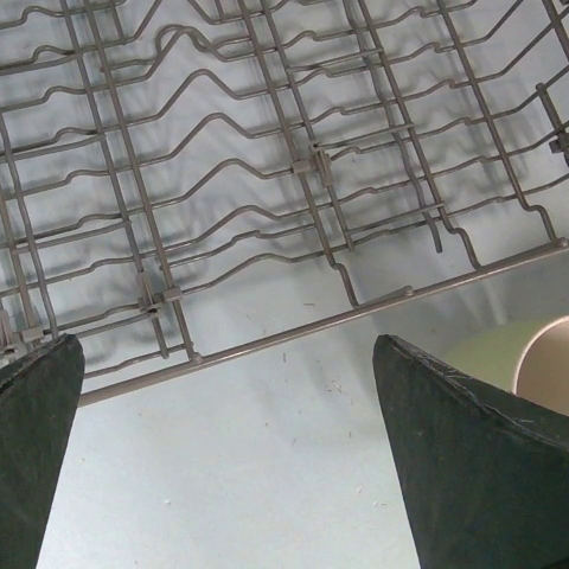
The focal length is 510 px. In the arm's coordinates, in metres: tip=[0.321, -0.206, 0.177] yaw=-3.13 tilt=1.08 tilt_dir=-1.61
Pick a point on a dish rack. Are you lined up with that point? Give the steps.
Dish rack: pixel (26, 172)
Where the gripper would land if lowered vertically: (201, 364)
Error right in the picture ≈ -0.109 m
Error up in the picture ≈ 0.118 m
Picture right, in the arm's axes = (cos(yaw), sin(yaw)) = (cos(-3.13), sin(-3.13)) = (-1.000, -0.012)
Picture up, in the arm's axes = (-sin(yaw), cos(yaw)) = (0.012, -1.000)
Move = error right × picture right + error up × picture up = -0.109 × (-1.000, -0.012) + 0.118 × (0.012, -1.000) = (0.110, -0.117) m
Target = tip + move = (0.321, -0.206) + (0.110, -0.117) = (0.431, -0.323) m
Distance to move = √(0.110² + (-0.117)²) = 0.161 m
Lined up (within 0.02 m)? 0.161 ≥ 0.02, so no
